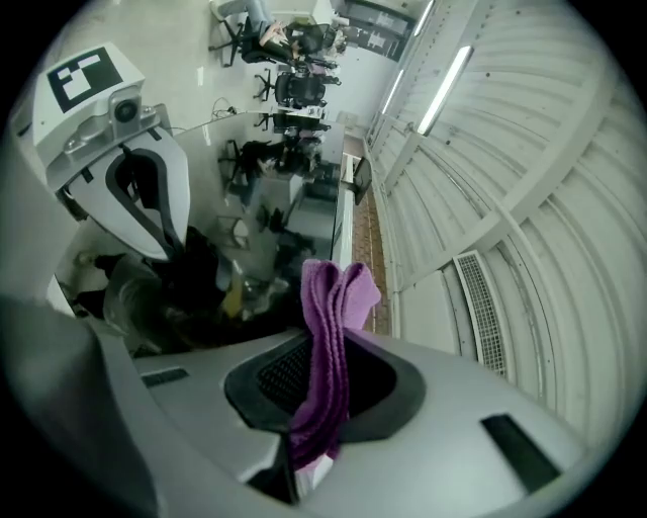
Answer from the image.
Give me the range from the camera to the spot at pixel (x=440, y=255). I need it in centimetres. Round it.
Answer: 101 cm
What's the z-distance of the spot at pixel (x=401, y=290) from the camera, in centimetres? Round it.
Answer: 127 cm
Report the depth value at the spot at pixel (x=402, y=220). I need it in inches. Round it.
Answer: 79 in
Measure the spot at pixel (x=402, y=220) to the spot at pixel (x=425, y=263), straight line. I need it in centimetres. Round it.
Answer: 83 cm
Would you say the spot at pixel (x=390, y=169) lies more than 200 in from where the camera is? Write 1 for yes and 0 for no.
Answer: 0
